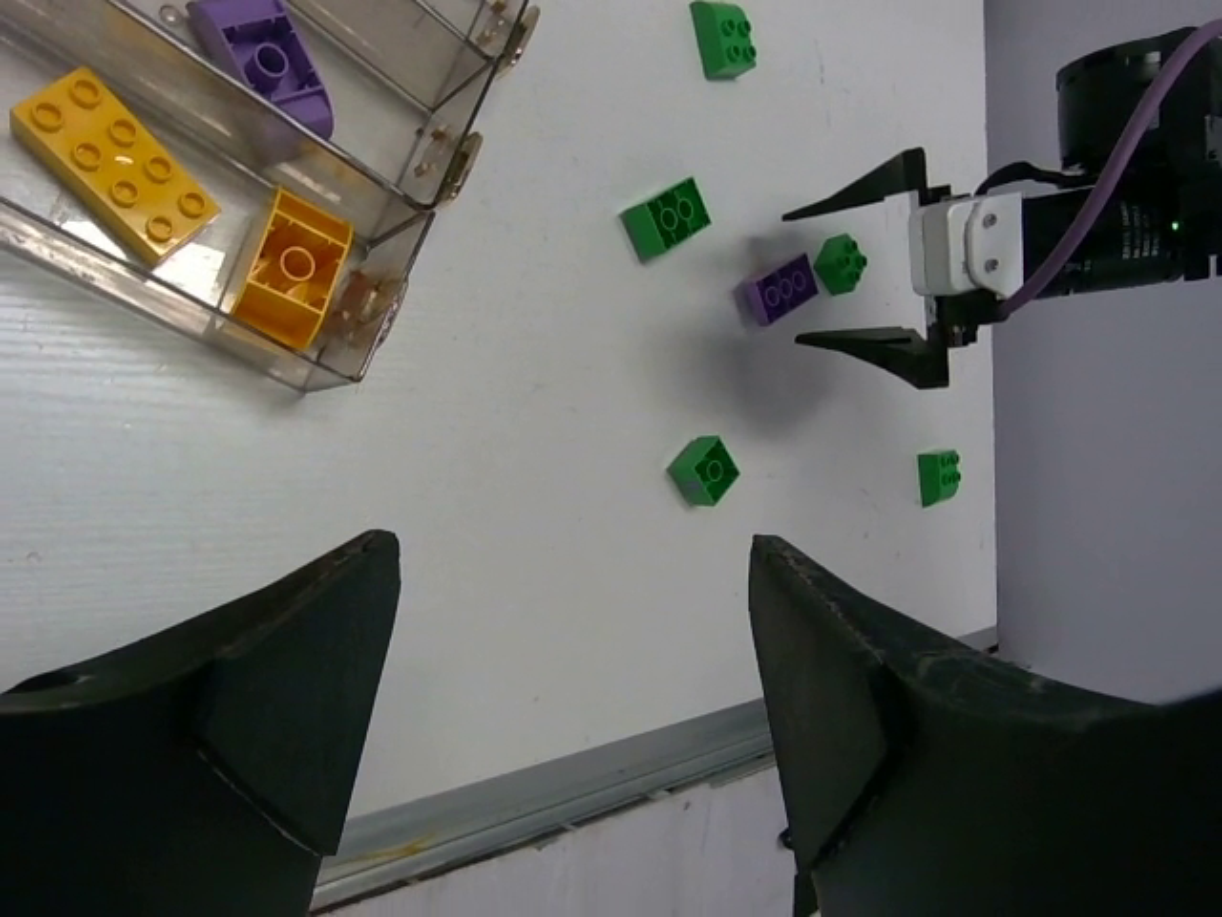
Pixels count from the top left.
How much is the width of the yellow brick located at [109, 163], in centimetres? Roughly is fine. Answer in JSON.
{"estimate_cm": 4}
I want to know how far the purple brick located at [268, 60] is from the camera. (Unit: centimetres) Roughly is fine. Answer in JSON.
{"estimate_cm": 31}
